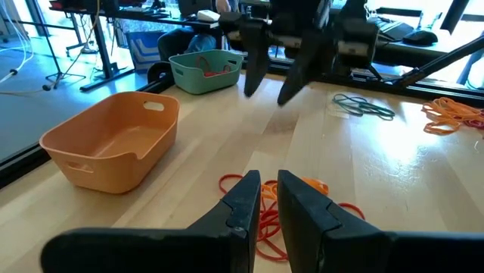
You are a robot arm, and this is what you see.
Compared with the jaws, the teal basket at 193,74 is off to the left.
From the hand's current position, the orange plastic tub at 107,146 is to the left.
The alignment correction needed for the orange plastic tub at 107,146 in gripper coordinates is 20.0 centimeters to the left and 6.9 centimeters down.
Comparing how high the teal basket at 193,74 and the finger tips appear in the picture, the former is higher.
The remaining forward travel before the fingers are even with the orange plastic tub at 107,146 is 21.4 centimeters.
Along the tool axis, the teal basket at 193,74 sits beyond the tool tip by 40.2 centimeters.
